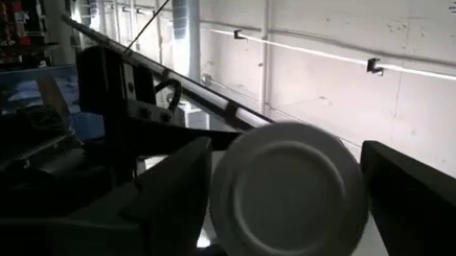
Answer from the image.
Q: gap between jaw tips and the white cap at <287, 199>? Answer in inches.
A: roughly 0.8 in
